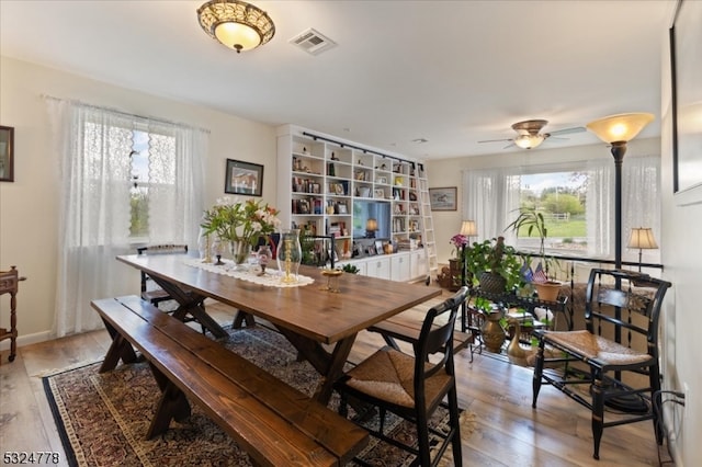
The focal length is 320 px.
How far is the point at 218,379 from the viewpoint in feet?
4.53

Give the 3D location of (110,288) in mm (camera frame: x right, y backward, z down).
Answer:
(-2436, -3246, 560)

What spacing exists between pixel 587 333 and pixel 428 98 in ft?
8.52

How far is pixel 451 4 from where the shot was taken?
1921 millimetres

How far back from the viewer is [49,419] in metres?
1.80

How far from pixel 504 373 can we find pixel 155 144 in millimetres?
3979

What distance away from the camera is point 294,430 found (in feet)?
3.52

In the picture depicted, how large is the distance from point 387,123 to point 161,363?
3.81 metres

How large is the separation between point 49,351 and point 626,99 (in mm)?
5909

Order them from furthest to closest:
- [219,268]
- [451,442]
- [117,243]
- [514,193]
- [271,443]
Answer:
[514,193]
[117,243]
[219,268]
[451,442]
[271,443]

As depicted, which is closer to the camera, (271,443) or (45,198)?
(271,443)

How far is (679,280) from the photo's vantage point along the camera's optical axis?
154 cm

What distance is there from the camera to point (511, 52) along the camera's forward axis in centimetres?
245

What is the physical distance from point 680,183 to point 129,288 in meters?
4.39

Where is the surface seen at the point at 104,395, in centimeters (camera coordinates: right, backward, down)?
(-156, -203, 102)

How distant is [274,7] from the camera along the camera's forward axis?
77.6 inches

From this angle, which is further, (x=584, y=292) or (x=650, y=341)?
(x=584, y=292)

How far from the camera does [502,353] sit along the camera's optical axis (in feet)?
9.13

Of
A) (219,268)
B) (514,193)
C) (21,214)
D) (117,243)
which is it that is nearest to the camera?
(219,268)

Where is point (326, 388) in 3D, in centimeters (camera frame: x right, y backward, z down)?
(-12, -153, 74)

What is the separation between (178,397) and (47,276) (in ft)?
7.50

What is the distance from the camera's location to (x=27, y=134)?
9.11ft

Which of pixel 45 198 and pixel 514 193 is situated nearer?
pixel 45 198
